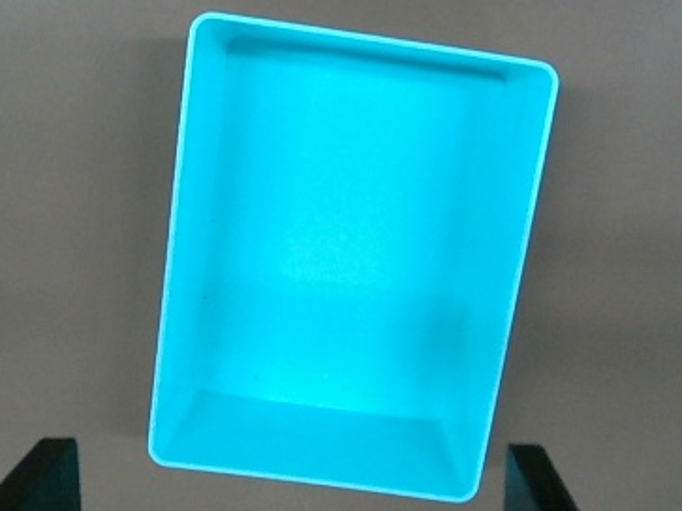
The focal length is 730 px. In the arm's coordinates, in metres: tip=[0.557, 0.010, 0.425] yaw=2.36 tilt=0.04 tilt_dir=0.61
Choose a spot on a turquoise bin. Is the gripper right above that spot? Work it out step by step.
Turquoise bin: pixel (361, 171)
Where the gripper would land: (331, 186)
Error right in the picture ≈ 0.024 m
Error up in the picture ≈ 0.011 m
Picture right, in the arm's axes = (cos(yaw), sin(yaw)) = (cos(2.36), sin(2.36)) = (-0.710, 0.704)
Picture up, in the arm's axes = (-sin(yaw), cos(yaw)) = (-0.704, -0.710)
Move = error right × picture right + error up × picture up = 0.024 × (-0.710, 0.704) + 0.011 × (-0.704, -0.710) = (-0.025, 0.009) m
New position = tip + move = (0.557, 0.010) + (-0.025, 0.009) = (0.532, 0.019) m
Length of the move = √((-0.025)² + 0.009²) = 0.027 m
Lined up (within 0.02 m)? 0.027 ≥ 0.02, so no
